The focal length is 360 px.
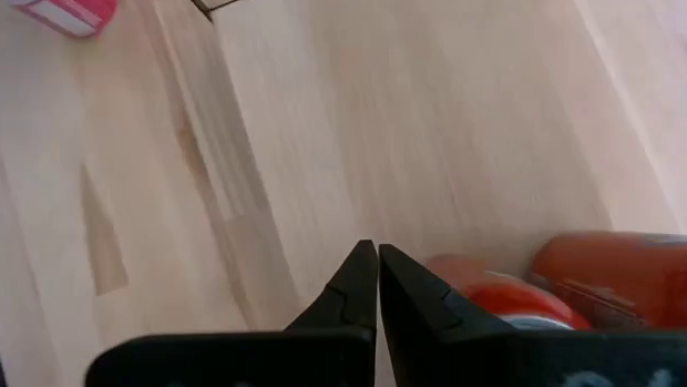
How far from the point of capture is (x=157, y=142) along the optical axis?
0.996 feet

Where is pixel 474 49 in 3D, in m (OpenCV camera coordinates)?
(0.084, -0.092, 0.227)

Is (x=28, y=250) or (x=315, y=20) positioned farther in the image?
(x=28, y=250)

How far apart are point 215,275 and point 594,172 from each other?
29.6cm

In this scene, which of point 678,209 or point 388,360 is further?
point 678,209

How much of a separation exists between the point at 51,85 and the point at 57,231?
5.09 inches

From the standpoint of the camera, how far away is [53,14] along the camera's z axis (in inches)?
10.89

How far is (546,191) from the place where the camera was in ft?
0.706

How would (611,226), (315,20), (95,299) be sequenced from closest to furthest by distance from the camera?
(611,226), (315,20), (95,299)

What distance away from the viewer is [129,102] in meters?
0.310

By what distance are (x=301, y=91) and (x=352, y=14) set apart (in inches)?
2.42

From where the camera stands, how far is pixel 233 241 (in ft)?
0.946

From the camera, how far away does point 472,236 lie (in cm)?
22.0

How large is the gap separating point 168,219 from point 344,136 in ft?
0.549

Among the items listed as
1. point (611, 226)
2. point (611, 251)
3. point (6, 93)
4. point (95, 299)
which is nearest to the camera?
point (611, 251)

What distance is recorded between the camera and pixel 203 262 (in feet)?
0.954

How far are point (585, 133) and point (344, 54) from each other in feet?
0.598

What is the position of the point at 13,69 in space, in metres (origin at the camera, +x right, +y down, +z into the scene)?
(-0.299, -0.112, 0.329)

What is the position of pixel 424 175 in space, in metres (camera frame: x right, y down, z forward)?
(0.052, -0.011, 0.226)

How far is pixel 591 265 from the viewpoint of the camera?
0.160 meters

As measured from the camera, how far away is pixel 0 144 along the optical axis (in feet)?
1.068

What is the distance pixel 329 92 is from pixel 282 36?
53 mm

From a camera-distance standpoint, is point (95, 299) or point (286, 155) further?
point (95, 299)
